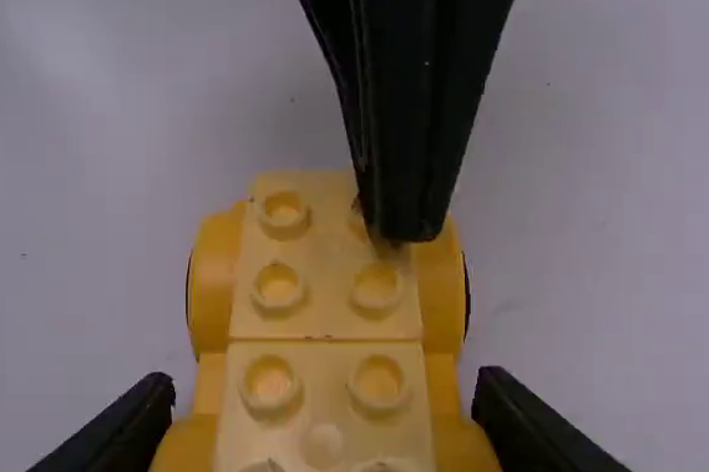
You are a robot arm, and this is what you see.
teleop check: sideways distance from claw to the block seen at <323, 429>? Answer in a sentence.
Answer: That's 1 mm left.
